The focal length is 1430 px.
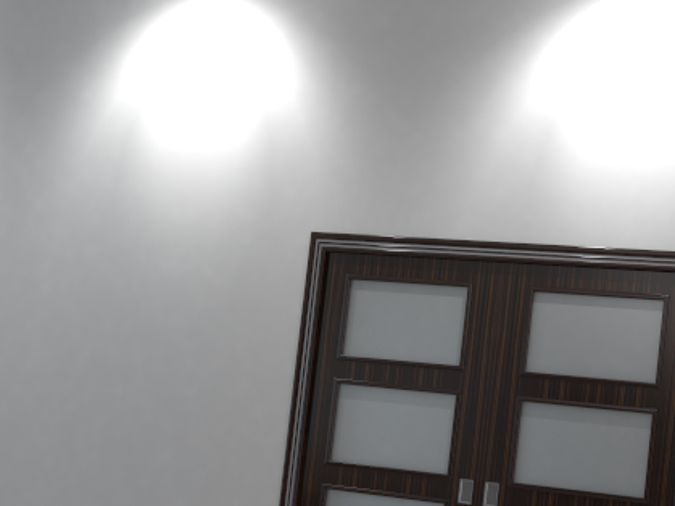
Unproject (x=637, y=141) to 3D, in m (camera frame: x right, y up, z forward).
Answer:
(1.20, 0.45, 5.67)

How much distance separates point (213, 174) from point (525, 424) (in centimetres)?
184

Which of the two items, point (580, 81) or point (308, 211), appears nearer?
point (580, 81)

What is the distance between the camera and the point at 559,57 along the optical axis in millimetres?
5872

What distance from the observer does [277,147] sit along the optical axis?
6.37 meters

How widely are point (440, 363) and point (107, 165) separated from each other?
1.91 metres

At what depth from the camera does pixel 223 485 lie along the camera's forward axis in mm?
6207

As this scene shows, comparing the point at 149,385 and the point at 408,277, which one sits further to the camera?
the point at 149,385

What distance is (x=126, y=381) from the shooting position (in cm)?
650

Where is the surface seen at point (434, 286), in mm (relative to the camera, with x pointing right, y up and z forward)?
(406, -139, 5981)

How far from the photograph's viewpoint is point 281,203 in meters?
6.31

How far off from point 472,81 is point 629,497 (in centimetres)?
185

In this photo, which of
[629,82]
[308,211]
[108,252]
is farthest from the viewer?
[108,252]

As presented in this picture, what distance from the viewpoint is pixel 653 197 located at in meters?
5.61

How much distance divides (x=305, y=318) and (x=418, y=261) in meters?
0.56

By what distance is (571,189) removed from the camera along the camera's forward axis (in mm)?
5757

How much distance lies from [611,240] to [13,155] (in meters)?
2.97

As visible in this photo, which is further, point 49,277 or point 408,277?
point 49,277

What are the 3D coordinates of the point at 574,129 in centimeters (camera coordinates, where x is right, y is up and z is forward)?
(96, 50, 579)

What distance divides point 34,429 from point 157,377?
69cm

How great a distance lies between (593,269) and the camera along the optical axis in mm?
5681

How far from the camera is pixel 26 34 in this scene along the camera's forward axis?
7048mm

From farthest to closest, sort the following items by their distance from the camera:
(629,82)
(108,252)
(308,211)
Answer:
(108,252)
(308,211)
(629,82)
